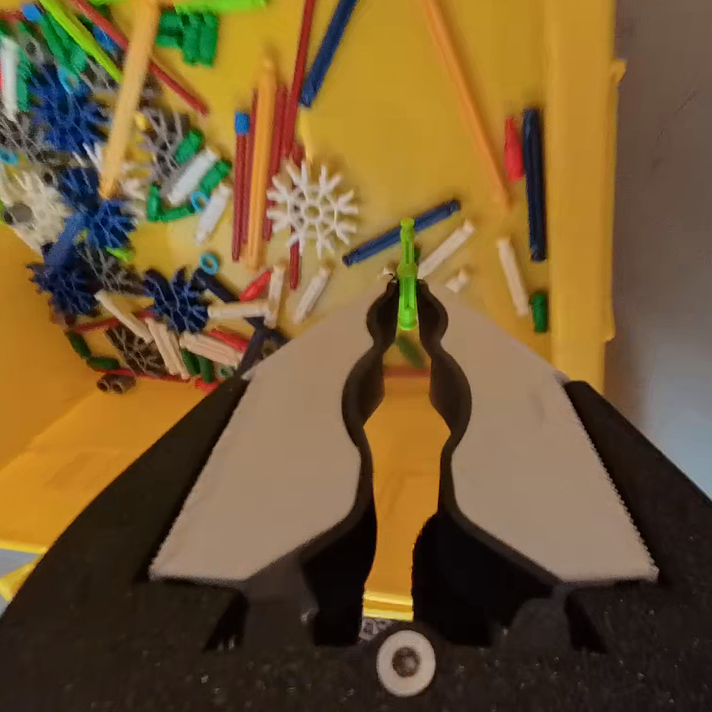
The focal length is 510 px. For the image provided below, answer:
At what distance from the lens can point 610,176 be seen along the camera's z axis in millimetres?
135

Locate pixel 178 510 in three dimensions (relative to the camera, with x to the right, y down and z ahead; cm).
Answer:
(-2.4, 2.1, 7.6)

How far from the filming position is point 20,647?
0.207ft

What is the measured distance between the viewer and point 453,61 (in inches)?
6.52

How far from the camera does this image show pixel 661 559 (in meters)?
0.063

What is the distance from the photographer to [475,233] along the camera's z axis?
0.653 ft

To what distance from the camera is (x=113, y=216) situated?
24.2 centimetres

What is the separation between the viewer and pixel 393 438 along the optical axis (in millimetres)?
231

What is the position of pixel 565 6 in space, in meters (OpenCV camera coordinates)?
(0.051, -0.084, 0.115)

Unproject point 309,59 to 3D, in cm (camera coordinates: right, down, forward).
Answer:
(-1.5, -11.0, 18.8)

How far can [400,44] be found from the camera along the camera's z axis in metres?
0.174

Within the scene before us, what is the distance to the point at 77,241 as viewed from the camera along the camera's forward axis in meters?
0.268
